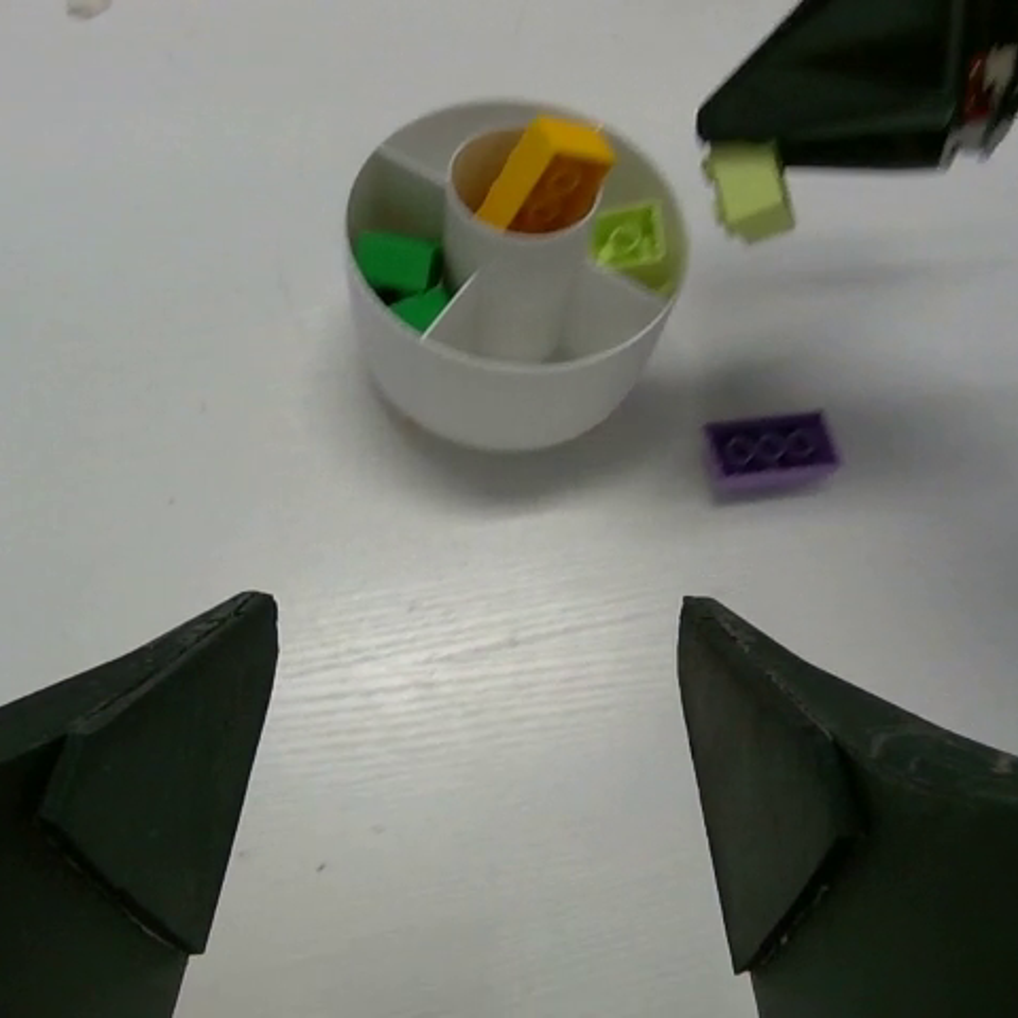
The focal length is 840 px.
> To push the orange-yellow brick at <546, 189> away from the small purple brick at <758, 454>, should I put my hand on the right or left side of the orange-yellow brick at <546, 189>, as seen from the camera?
Right
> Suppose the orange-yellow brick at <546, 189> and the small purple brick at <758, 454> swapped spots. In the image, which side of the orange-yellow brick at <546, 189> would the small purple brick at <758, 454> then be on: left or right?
Left
